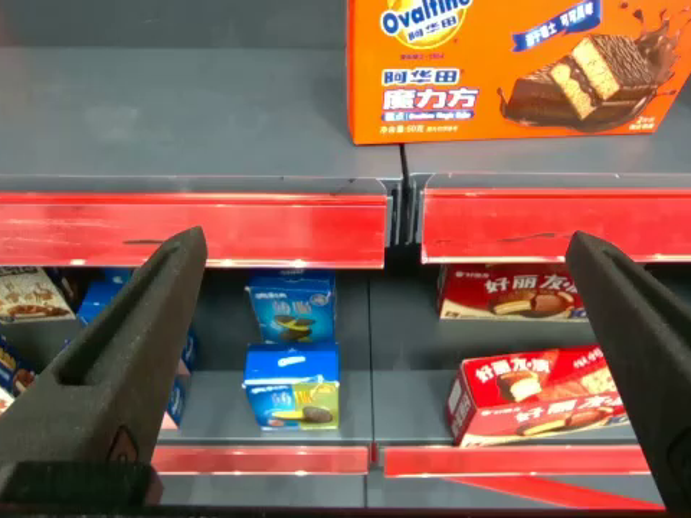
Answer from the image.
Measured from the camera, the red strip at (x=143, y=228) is 25.1 cm away.
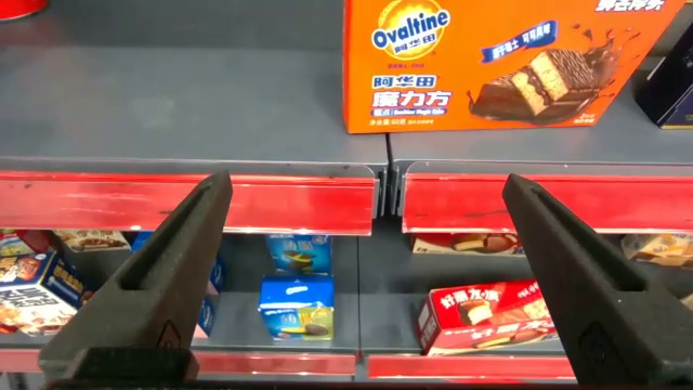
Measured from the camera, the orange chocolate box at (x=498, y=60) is 20.4 cm away.
